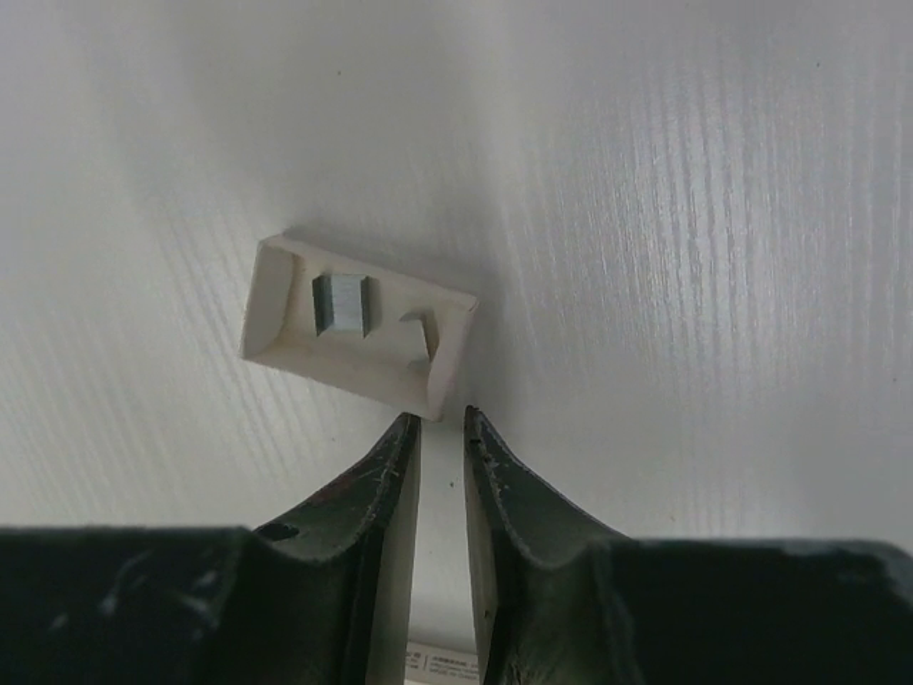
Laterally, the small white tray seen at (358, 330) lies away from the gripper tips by 2cm left.
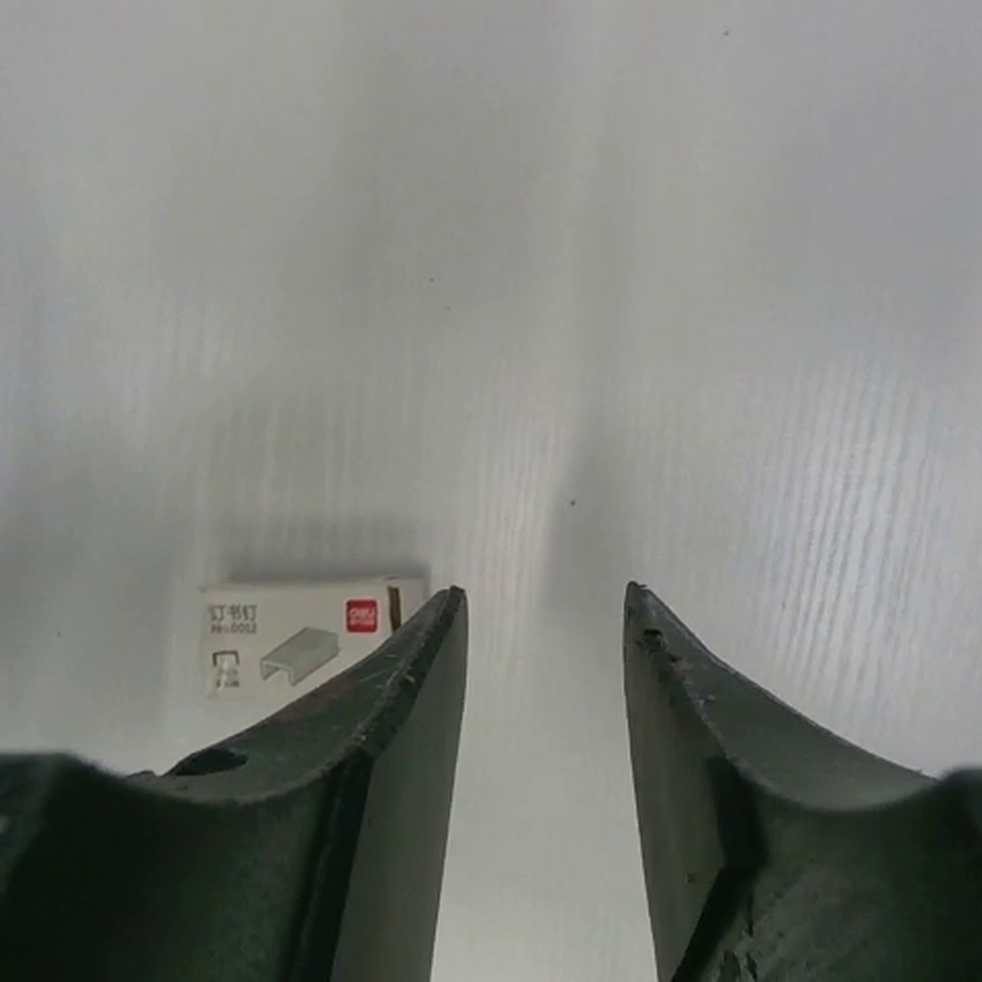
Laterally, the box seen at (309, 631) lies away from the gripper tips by 6cm left.
